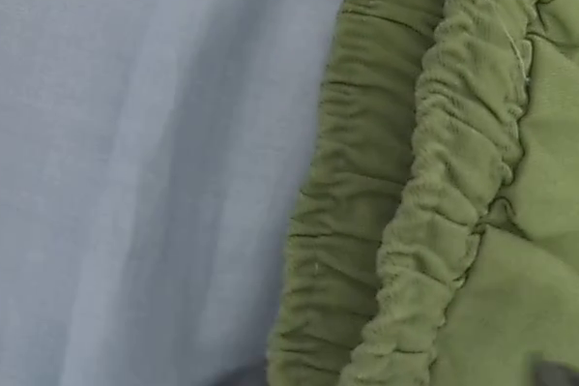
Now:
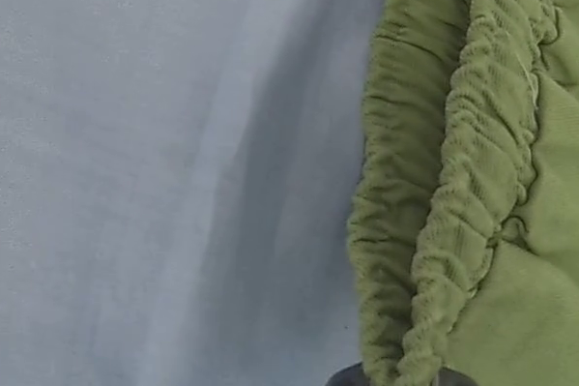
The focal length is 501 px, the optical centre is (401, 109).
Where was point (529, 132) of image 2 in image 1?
[517, 106]
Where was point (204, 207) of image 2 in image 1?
[122, 198]
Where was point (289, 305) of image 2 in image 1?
[230, 308]
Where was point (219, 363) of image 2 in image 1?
[149, 377]
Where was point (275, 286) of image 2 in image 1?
[211, 288]
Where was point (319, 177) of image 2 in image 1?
[262, 158]
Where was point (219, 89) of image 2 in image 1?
[139, 59]
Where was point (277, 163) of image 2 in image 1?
[210, 143]
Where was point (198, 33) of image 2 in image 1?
out of view
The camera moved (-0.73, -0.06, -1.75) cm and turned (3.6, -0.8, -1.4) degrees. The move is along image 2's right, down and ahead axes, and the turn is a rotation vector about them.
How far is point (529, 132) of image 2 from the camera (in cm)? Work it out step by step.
In image 1: (517, 106)
Lens distortion: small
With the camera's turn undone = (517, 106) rotated by (-3.6, 0.8, 1.4) degrees = (524, 140)
Parallax in y = 140 − 132 = 8 px, too small to triangulate
Estimated depth ≈ 11.1 cm
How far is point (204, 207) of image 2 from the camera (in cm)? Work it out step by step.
In image 1: (122, 198)
Lens distortion: too large to triangulate
Estimated depth ≈ 9.4 cm
